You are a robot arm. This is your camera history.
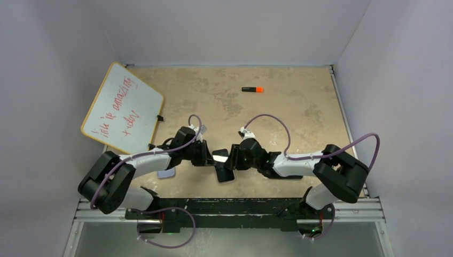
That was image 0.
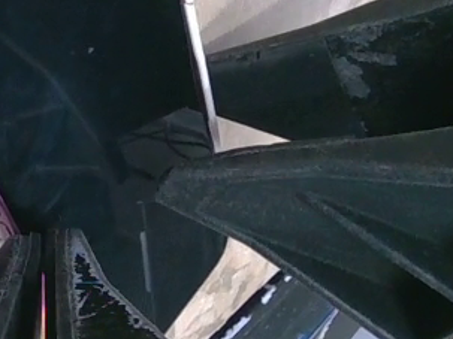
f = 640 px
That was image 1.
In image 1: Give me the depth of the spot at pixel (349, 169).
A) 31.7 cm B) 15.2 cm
B
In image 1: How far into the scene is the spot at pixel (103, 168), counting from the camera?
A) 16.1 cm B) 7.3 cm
A
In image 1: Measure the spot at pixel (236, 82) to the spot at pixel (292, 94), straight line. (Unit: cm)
1.7 cm
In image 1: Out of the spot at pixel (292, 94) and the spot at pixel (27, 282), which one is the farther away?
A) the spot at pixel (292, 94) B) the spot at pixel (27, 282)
A
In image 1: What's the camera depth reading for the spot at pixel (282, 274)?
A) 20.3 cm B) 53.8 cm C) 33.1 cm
C
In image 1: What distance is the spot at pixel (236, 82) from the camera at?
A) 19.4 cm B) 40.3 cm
A
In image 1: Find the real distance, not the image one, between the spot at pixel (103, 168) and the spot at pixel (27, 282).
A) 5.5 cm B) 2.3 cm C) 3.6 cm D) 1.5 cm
A
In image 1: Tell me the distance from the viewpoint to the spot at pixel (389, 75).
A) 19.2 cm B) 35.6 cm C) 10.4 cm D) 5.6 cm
A
